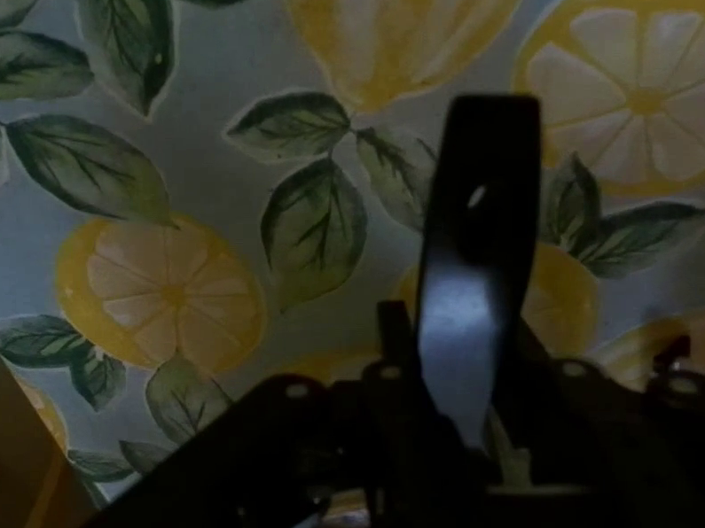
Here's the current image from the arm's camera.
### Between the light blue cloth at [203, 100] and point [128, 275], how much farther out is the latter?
4.1 cm.

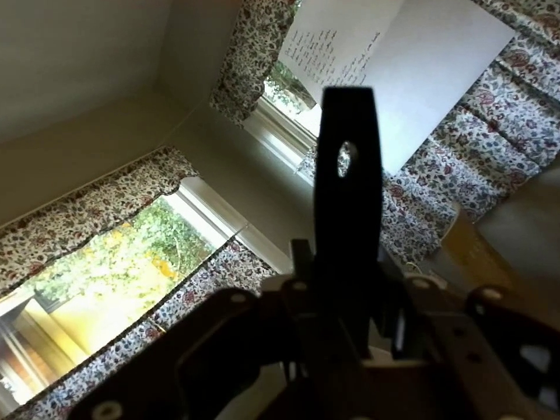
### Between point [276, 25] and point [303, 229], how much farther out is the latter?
32.5 cm.

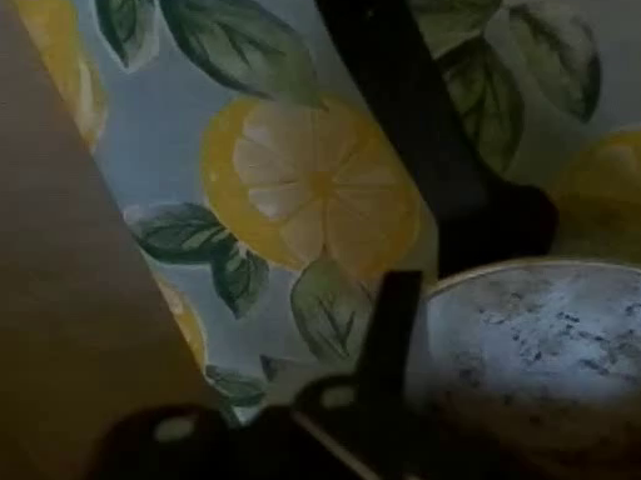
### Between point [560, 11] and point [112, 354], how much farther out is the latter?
149.8 cm.

